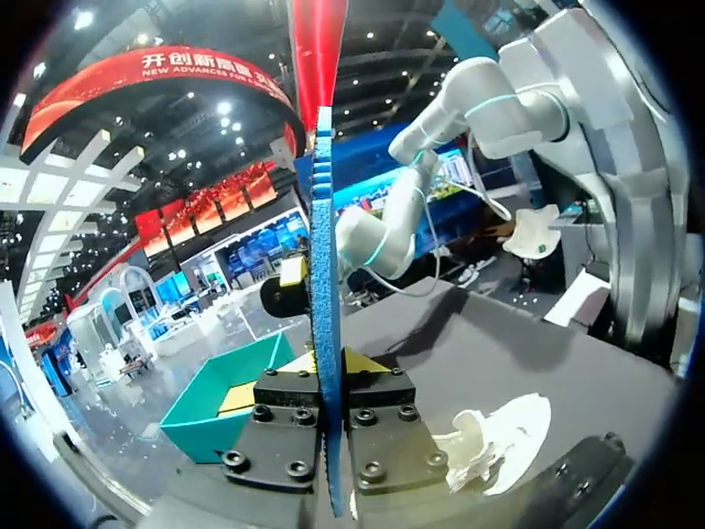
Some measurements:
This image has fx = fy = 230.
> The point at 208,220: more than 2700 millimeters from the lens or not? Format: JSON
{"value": true}
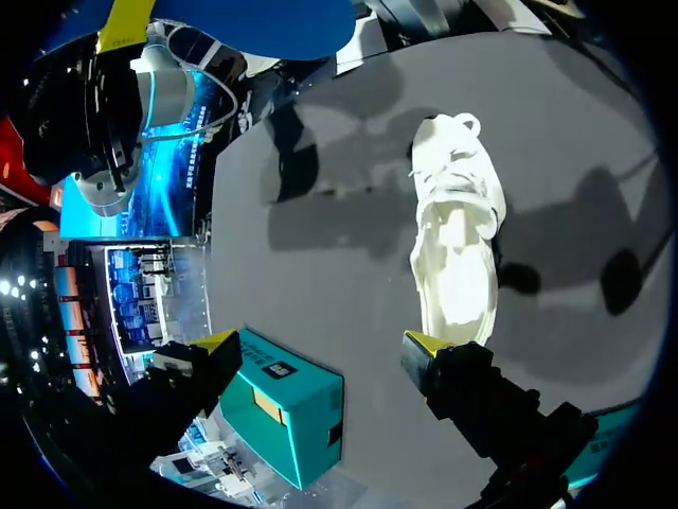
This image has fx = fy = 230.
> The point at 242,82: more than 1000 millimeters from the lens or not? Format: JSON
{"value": true}
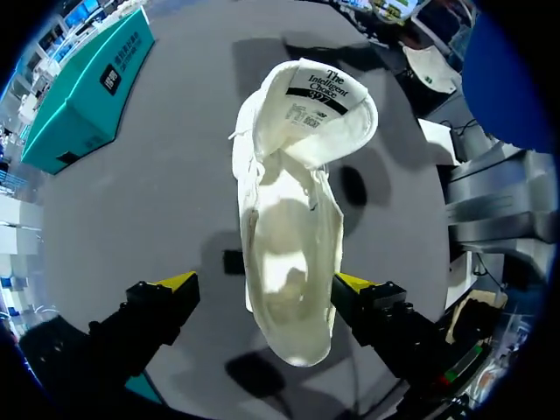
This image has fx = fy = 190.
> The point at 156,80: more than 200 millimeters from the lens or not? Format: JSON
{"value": true}
